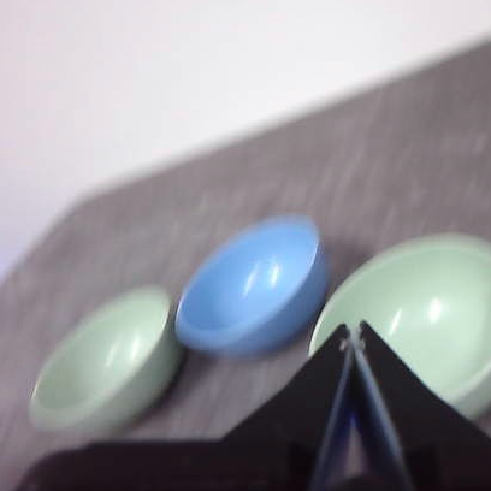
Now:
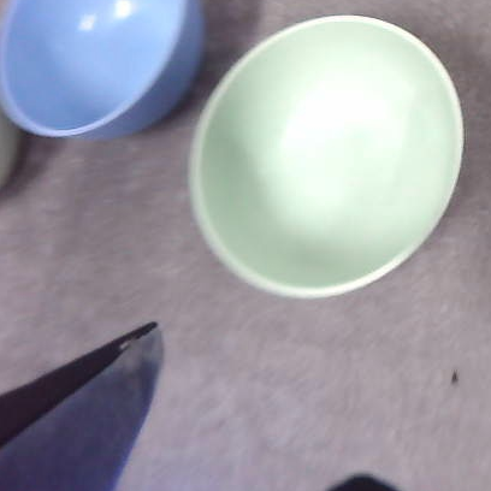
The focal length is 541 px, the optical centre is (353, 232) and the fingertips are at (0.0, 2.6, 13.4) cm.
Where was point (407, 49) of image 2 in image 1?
[480, 262]
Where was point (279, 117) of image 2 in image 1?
[381, 322]
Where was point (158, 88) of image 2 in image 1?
[289, 308]
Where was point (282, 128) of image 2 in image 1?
[385, 325]
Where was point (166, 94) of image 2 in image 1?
[294, 317]
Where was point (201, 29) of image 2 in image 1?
[324, 284]
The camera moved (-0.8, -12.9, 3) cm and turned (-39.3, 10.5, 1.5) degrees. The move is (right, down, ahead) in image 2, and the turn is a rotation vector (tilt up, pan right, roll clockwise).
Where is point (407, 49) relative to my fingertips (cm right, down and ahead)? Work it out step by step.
Same point in image 1: (480, 262)
Lens distortion: small
Without the rotation = (480, 262) rotated by (39.3, -10.5, -1.5) degrees = (387, -161)
Shift in y = -161 − 49 = -210 px
Pixels from centre = -161 − 232 = -393 px
Depth = (focal length × move down − pixels from centre × move ahead) ÷ shift = (541 × (-12.9) − (-393) × 3) ÷ (-210) = (-6978.9 − (-1179)) ÷ (-210) = -5799.9 ÷ (-210) = 27.6 cm
Right of the camera = (x − centre x) × depth ÷ focal length = (407 − 353) × 27.6 ÷ 541 = 2.8 cm
Down from the camera = (y − centre y) × depth ÷ focal length = (49 − 232) × 27.6 ÷ 541 = -9.3 cm
From the fingertips = (right, down, depth) − fingertips = (2.8, -9.3, 27.6) − (0.0, 2.6, 13.4) = (2.8, -11.9, 14.2) cm
Would the fingertips close on that exact spot? no
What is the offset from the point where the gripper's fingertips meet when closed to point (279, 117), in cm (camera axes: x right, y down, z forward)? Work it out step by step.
Same point in image 1: (381, 322)
Lens distortion: small
Without the rotation = (381, 322) rotated by (39.3, -10.5, -1.5) degrees = (271, -80)
Shift in y = -80 − 117 = -197 px
Pixels from centre = -80 − 232 = -312 px
Depth = (focal length × move down − pixels from centre × move ahead) ÷ shift = (541 × (-12.9) − (-312) × 3) ÷ (-197) = (-6978.9 − (-936)) ÷ (-197) = -6042.9 ÷ (-197) = 30.7 cm
Right of the camera = (x − centre x) × depth ÷ focal length = (279 − 353) × 30.7 ÷ 541 = -4.2 cm
Down from the camera = (y − centre y) × depth ÷ focal length = (117 − 232) × 30.7 ÷ 541 = -6.5 cm
From the fingertips = (right, down, depth) − fingertips = (-4.2, -6.5, 30.7) − (0.0, 2.6, 13.4) = (-4.2, -9.1, 17.3) cm
Would the fingertips close on that exact spot? no
